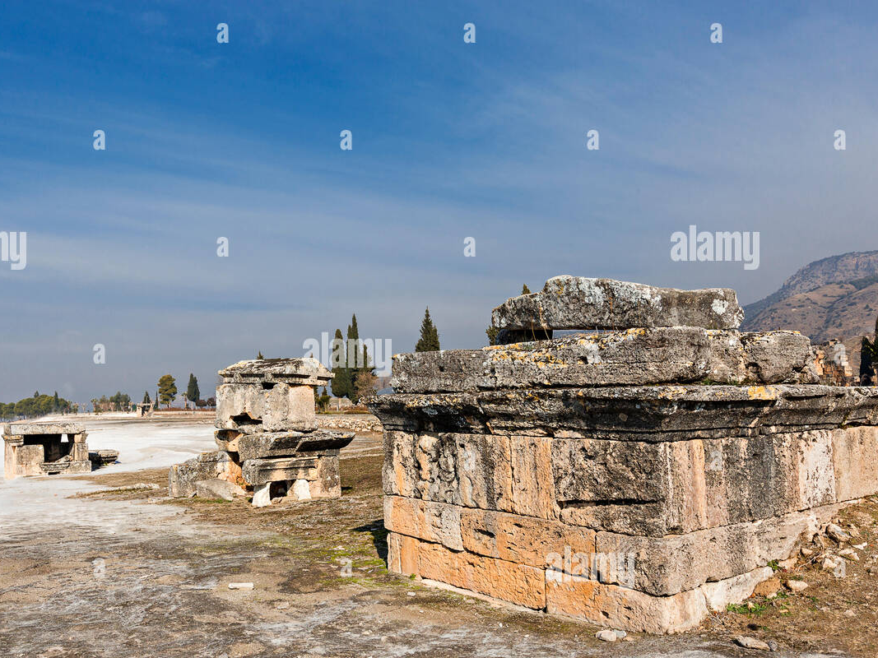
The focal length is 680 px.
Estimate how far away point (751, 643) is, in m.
3.88
